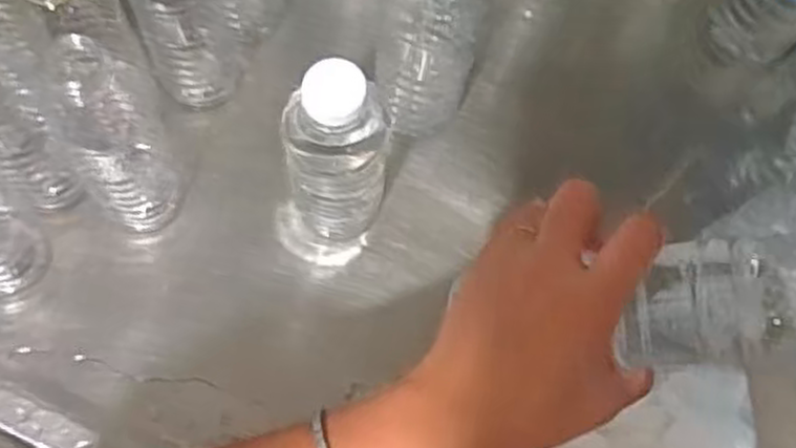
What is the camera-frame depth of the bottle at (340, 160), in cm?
47.1
